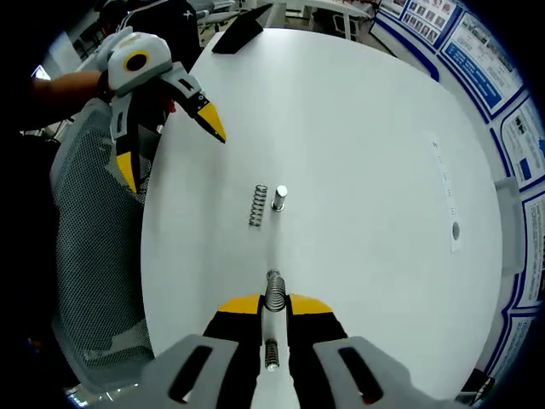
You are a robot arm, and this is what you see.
Q: What's the depth to the surface at [222, 162]? A rough figure will do.
A: It's about 245 mm away.
Q: Estimate the depth separation of the surface at [243, 276] relative to the surface at [209, 120]. A rough figure will do.
A: 47 mm behind.
Q: From this vantage point, how far off is the surface at [202, 267]? A rough figure will do.
A: Looks like 211 mm.
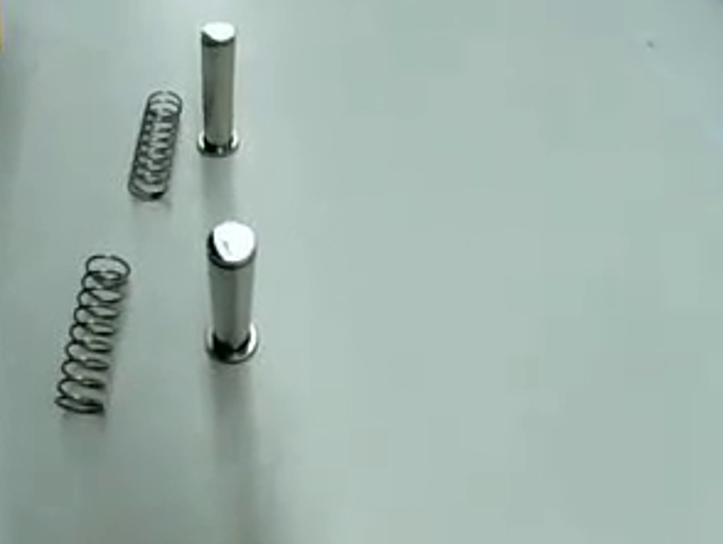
Q: What's the depth to the surface at [620, 134]? A rough figure will do.
A: It's about 294 mm away.
Q: Estimate the depth separation of the surface at [689, 203] relative to the surface at [670, 397]. A rough figure will do.
A: 81 mm behind.
Q: From this vantage point, how far off is the surface at [665, 274]? A rough figure will do.
A: Looks like 239 mm.
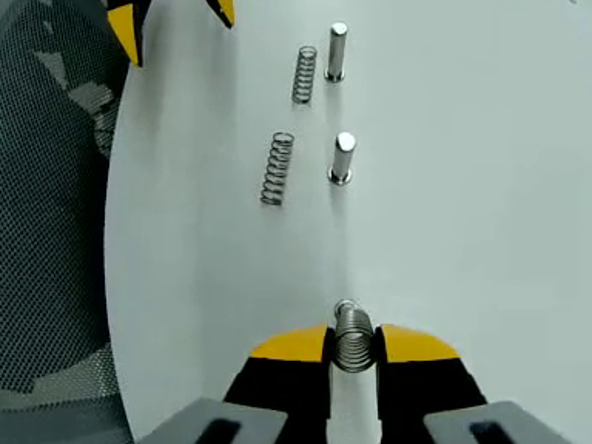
Q: What's the depth to the surface at [438, 43]? A rough figure will do.
A: It's about 256 mm away.
Q: From this vantage point, how far off is the surface at [309, 110]? A rough figure will do.
A: Looks like 250 mm.
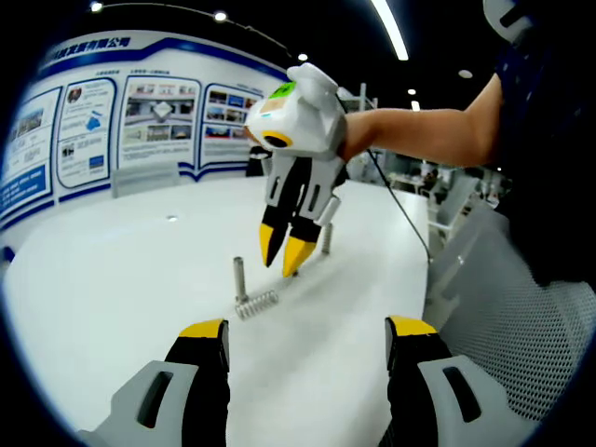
Q: What's the depth to the surface at [267, 257]? A rough figure will do.
A: It's about 216 mm away.
Q: From this vantage point, how far off is the surface at [307, 242]? A rough figure will do.
A: Looks like 193 mm.
